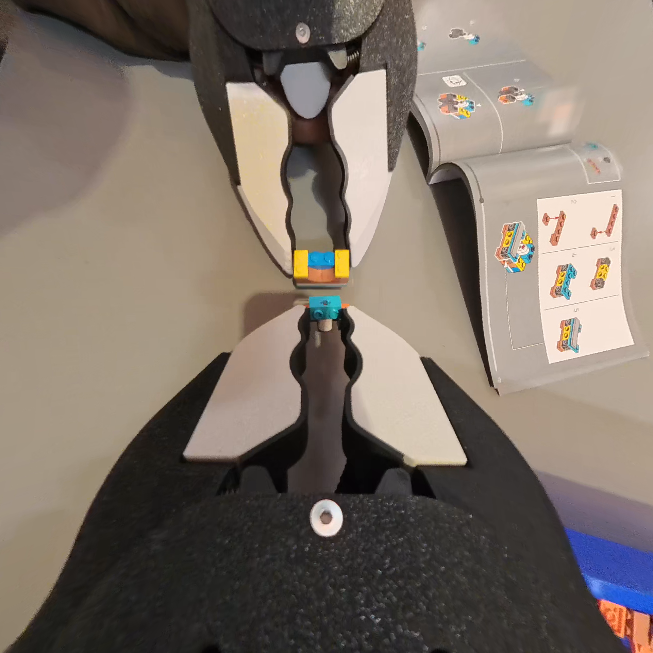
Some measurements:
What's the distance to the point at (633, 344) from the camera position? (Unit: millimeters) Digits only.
205
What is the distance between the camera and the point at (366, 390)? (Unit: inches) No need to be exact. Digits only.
3
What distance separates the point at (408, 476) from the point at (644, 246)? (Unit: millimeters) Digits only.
308
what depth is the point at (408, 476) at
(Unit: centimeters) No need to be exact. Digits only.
6
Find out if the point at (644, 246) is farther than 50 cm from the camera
no
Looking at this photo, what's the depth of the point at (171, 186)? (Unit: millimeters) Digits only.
198
